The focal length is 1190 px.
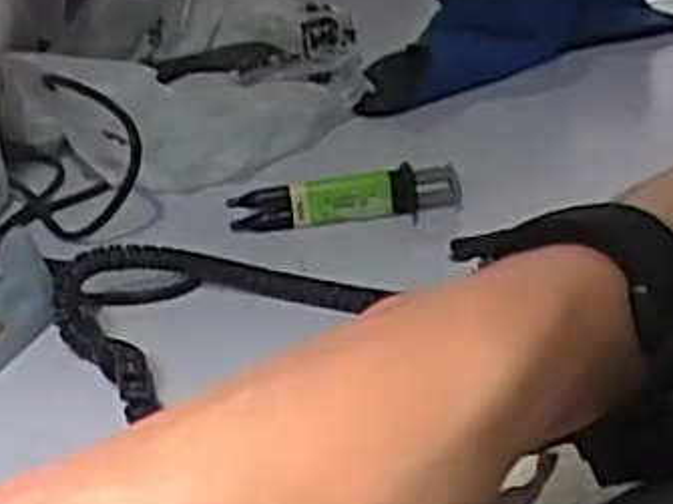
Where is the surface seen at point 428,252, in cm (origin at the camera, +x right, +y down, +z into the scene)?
(4.0, 0.0, 52.6)

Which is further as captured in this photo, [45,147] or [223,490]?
[45,147]

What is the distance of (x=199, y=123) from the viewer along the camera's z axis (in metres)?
0.602

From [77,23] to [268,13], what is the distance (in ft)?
0.418

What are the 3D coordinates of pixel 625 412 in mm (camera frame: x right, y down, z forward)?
(64, 36, 269)

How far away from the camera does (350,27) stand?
0.740m

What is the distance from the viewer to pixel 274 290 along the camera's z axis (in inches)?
19.15

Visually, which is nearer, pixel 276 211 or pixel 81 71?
pixel 276 211

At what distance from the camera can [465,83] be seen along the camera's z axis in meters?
0.681

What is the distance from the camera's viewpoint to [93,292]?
48.8cm

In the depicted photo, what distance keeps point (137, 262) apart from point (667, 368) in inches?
10.89

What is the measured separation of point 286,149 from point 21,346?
0.707 feet

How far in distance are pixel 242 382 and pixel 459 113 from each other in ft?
1.469

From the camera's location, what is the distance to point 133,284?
49.8 cm

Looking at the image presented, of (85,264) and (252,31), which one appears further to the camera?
(252,31)

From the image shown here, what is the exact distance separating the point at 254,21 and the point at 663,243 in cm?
55.3

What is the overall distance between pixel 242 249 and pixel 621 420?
11.59 inches

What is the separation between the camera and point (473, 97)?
668mm

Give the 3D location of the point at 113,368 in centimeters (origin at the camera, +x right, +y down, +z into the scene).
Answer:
(-8.2, 4.3, 42.9)

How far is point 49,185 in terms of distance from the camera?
25.19 inches

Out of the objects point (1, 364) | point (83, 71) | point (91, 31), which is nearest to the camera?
point (1, 364)

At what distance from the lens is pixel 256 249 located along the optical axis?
1.773 ft

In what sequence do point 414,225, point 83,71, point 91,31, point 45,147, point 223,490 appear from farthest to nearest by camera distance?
point 91,31 → point 45,147 → point 83,71 → point 414,225 → point 223,490
